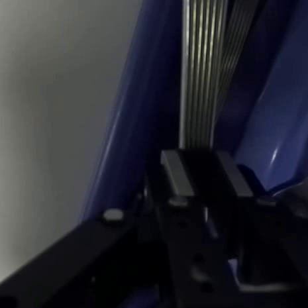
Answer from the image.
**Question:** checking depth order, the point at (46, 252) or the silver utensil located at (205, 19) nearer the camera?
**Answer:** the point at (46, 252)

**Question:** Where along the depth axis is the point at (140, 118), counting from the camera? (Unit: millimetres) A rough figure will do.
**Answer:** 230mm

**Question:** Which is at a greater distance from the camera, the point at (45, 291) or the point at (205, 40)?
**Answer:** the point at (205, 40)

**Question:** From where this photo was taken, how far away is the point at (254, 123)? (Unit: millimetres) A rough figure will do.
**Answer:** 241mm

